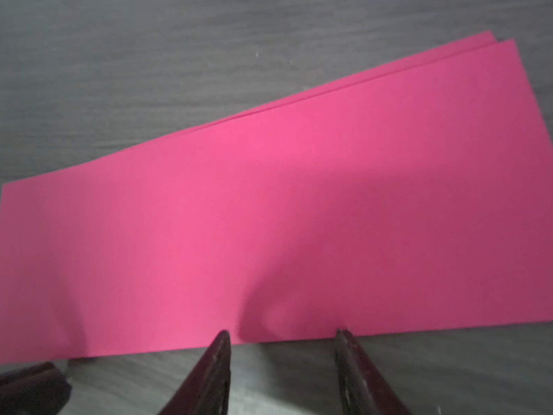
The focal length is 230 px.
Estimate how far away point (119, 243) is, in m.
0.124
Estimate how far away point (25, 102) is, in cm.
16.9
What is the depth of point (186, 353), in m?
0.112
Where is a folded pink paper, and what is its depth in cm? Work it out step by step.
Pixel: (293, 216)
Edges: (273, 102), (292, 340)
Size in pixels = √((292 - 273)² + (340 - 102)²) = 239 px
Physical size ≈ 10.3 cm
Depth = focal length × physical size / size in pixels = 230 × 10.3 / 239 = 9.9 cm
